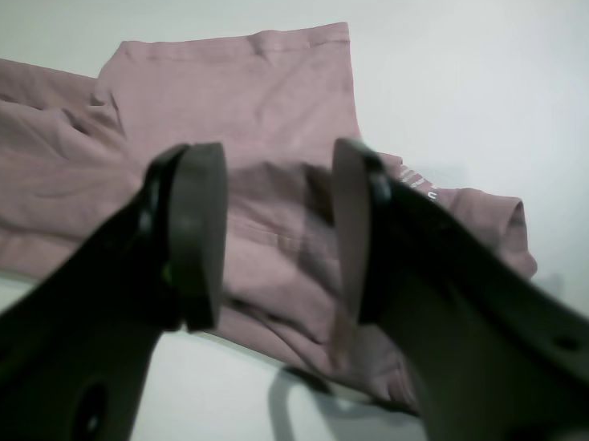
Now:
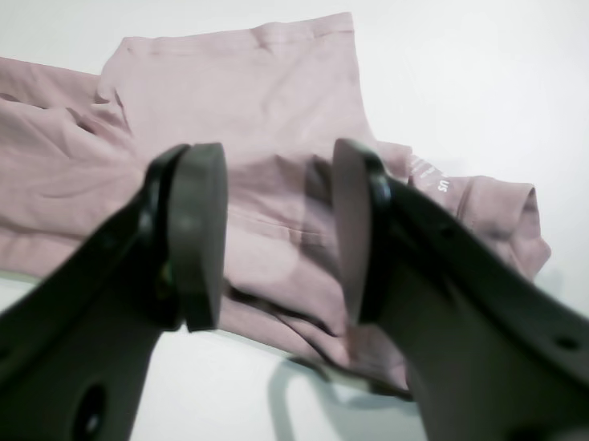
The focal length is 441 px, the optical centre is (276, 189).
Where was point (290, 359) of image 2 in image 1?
[285, 368]
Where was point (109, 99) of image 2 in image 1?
[105, 102]
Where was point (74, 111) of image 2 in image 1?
[69, 113]
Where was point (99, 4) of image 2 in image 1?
[99, 5]
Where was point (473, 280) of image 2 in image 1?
on the gripper
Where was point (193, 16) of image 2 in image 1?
[193, 18]
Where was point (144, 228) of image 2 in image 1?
on the gripper
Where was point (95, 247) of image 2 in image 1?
on the gripper
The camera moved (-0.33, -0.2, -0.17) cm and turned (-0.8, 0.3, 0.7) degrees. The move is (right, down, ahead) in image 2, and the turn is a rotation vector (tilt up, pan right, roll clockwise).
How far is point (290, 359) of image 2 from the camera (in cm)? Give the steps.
Match in image 1: (285, 368)
Lens distortion: small
With the camera's turn undone = (285, 368) rotated by (0.8, -0.3, -0.7) degrees = (285, 361)
Disparity in x = 285 - 290 = -5 px, too small to triangulate
Depth ≈ 26.2 cm
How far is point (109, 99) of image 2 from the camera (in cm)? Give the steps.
Match in image 1: (105, 102)
Lens distortion: small
With the camera's turn undone = (105, 102) rotated by (0.8, -0.3, -0.7) degrees = (101, 98)
Disparity in x = 101 - 109 = -8 px, too small to triangulate
Depth ≈ 28.5 cm
